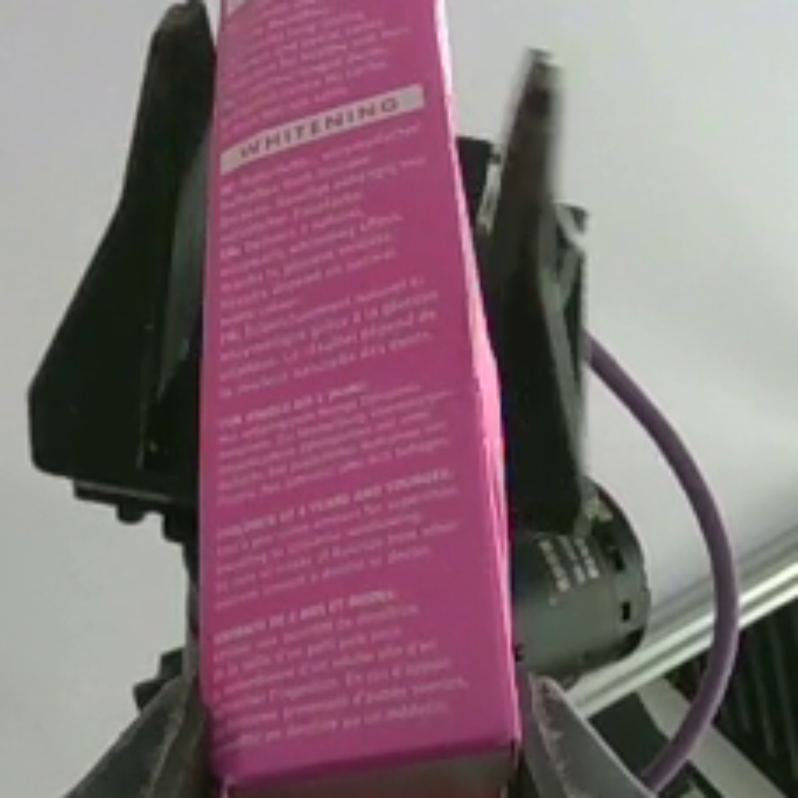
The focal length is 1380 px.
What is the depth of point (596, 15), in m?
0.707
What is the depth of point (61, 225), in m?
0.670
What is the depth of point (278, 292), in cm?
15.1
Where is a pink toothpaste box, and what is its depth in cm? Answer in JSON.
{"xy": [348, 519], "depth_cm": 13.4}
